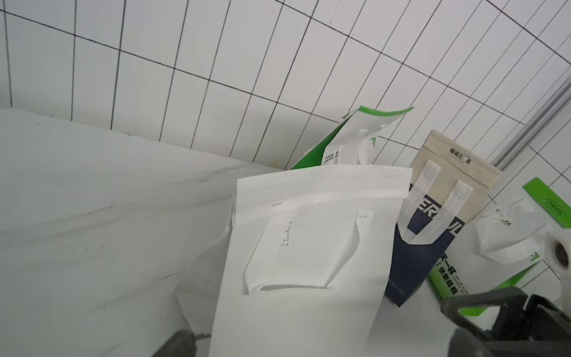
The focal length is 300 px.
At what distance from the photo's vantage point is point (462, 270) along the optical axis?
1.795 feet

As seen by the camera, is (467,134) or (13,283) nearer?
(13,283)

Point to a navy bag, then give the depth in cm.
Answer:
(418, 259), 47.8 cm

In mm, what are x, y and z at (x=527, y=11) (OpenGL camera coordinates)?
(484, 311, -556)

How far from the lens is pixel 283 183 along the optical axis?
0.902ft

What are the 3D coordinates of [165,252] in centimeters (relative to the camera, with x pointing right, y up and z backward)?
(-15.8, -9.3, -43.0)

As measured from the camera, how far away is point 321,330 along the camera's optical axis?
1.199 feet

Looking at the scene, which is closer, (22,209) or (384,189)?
(384,189)

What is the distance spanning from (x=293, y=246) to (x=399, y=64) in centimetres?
46.3

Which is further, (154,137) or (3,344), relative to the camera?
(154,137)

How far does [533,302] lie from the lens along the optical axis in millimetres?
274

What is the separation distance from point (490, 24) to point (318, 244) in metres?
0.568

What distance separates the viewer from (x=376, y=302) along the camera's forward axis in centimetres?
40.0

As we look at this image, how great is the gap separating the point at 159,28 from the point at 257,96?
0.626ft

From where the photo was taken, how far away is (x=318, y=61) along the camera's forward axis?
1.870 feet

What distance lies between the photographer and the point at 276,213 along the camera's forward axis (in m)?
0.279

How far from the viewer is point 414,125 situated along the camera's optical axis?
695 millimetres

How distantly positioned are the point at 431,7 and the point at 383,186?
391 mm
